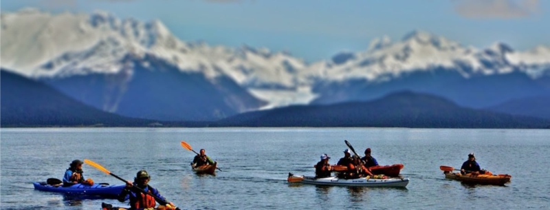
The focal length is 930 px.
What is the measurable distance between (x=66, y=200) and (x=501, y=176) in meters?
34.6

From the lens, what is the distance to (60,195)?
6875cm

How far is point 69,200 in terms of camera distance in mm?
65562

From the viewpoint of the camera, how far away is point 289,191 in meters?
72.9

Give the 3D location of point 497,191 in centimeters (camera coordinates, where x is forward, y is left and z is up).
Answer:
(7219, -1724, -671)

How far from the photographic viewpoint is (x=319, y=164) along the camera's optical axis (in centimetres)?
7394

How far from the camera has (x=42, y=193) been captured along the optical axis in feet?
232

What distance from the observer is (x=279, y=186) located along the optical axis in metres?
76.6

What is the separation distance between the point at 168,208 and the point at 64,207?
18.7 meters

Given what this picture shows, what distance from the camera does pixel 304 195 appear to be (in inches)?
2741

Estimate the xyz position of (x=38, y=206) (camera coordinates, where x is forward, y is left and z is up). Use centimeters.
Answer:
(6334, 1606, -692)

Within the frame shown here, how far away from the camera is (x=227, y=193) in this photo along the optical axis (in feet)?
240

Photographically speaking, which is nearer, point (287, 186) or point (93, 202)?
point (93, 202)

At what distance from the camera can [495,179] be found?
7544 cm

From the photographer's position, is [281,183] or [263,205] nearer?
[263,205]

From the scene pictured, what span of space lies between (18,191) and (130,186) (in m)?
31.5

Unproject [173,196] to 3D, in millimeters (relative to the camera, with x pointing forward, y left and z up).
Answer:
(71062, 7737, -6977)

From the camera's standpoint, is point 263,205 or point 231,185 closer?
point 263,205

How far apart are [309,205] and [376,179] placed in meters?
8.40

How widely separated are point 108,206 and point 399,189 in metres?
30.1

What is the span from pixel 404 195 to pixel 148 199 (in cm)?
2914
